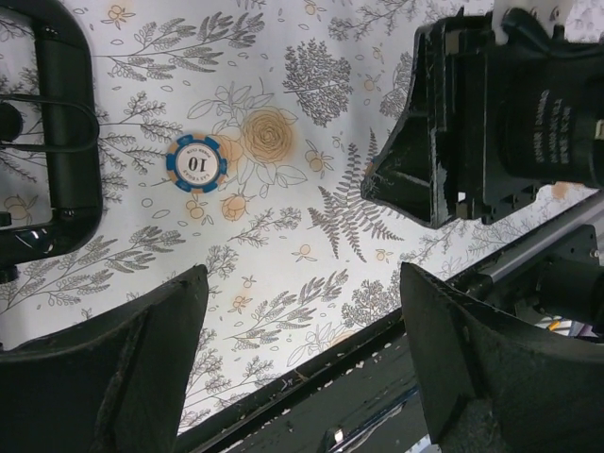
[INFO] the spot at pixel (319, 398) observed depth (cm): 31
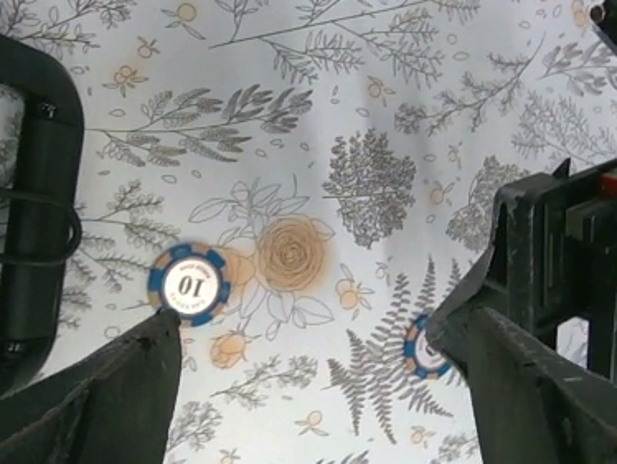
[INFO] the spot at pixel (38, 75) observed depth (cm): 25
